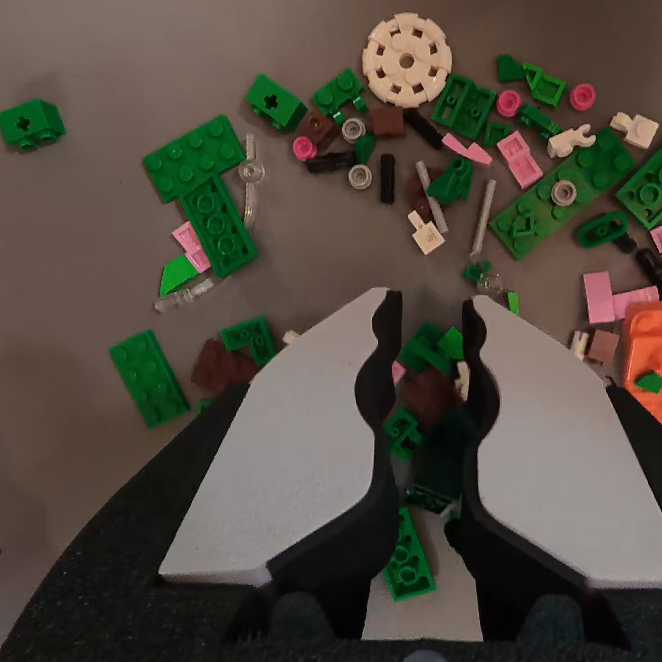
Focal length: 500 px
Operator: Distance of the cream round plate @ (407, 58) from camera < 30 cm?
Robot: yes
Operator: What is the distance between the camera and the spot at pixel (541, 259)? (in centimeters) A rough figure will do.
Robot: 16
Operator: Say how far the cream round plate @ (407, 58) is from the spot at pixel (310, 72). (in centimeters) A rough figure will do.
Robot: 3
Operator: Find the distance between the spot at pixel (387, 217) and the camera. (in centimeters) A rough figure will do.
Robot: 17
Operator: Which has the larger distance to the camera, the spot at pixel (602, 336) or the spot at pixel (310, 72)?
Robot: spot at pixel (310, 72)
Operator: Identify the one closer to the camera: the spot at pixel (660, 74) or the spot at pixel (372, 306).
Robot: spot at pixel (372, 306)
Operator: What's the camera's distance to the spot at pixel (226, 474)? (in centimeters) A rough figure will do.
Robot: 8
Operator: dist the spot at pixel (541, 259) to the spot at pixel (372, 306)? (in centimeters) A rough figure will do.
Robot: 7
